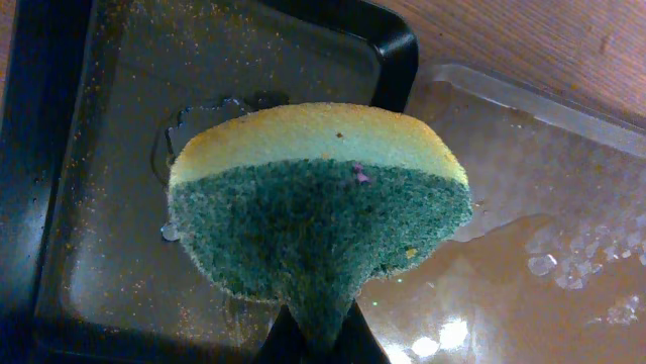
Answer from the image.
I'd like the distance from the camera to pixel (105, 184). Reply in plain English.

Its depth is about 0.202 metres.

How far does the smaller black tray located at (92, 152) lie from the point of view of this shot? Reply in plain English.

The depth is 0.197 metres.

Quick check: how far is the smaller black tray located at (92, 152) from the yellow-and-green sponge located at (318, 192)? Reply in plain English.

About 0.194 metres.

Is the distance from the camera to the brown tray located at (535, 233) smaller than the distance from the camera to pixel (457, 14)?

Nope

